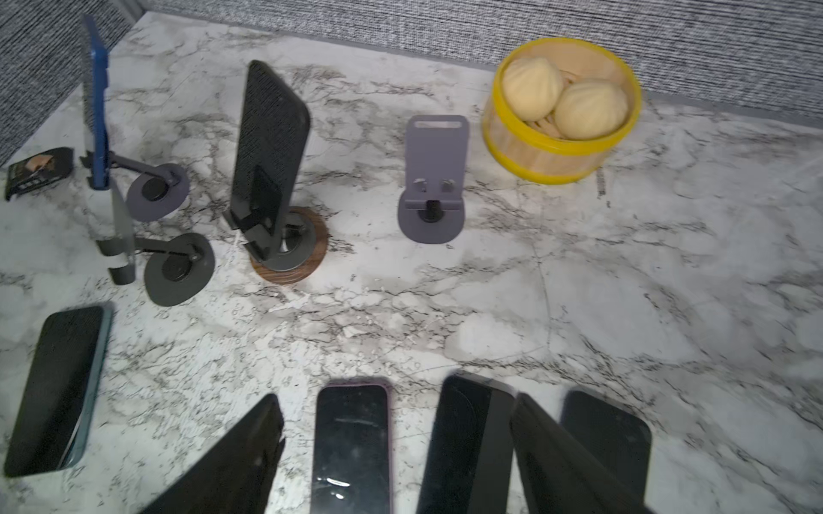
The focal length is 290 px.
> In a straight line, how far is the black phone at (x=615, y=436) from the fingertips? Report lengths in cm.
27.1
> Estimate the gripper-frame move that brings the fingertips to the blue-edged phone at (x=95, y=54). Report lengths in cm. Count right and up and forward as positive.
-27.2, +11.8, +23.3
